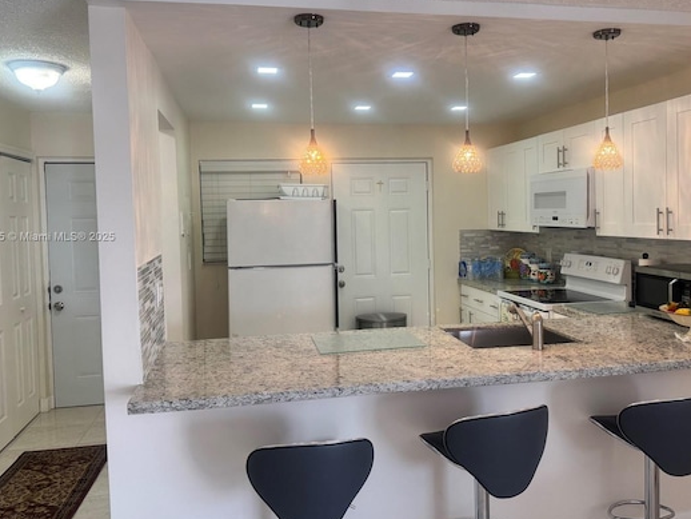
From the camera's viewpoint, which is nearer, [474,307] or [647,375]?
[647,375]

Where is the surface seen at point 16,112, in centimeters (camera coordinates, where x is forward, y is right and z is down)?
(398, -231, -103)

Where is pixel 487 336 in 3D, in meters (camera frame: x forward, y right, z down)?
(2.84, 0.73, 0.39)

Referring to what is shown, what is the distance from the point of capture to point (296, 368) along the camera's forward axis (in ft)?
7.27

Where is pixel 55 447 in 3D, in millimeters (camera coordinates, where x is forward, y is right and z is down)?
(3792, -1897, 1229)

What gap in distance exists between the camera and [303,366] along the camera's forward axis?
2250mm

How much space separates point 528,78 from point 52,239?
3676mm

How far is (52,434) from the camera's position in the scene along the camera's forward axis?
4.02 m

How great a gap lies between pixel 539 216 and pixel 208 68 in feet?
8.45

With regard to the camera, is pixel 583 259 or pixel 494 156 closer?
pixel 583 259

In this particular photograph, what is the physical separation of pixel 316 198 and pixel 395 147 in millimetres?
1001

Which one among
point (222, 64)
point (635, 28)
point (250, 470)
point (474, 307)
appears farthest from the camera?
point (474, 307)

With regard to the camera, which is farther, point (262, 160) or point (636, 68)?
point (262, 160)

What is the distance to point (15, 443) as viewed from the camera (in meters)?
3.88

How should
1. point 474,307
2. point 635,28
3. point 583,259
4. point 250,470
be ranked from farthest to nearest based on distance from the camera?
point 474,307 > point 583,259 > point 635,28 > point 250,470

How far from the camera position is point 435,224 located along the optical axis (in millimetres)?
4967

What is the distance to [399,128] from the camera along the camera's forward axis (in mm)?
4835

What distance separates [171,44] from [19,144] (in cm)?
217

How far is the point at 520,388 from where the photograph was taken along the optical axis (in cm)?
235

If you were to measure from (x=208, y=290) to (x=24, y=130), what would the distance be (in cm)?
178

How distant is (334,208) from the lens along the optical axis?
13.8ft

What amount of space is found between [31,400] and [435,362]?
3422 mm

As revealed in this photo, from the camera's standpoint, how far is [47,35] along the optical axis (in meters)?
2.43
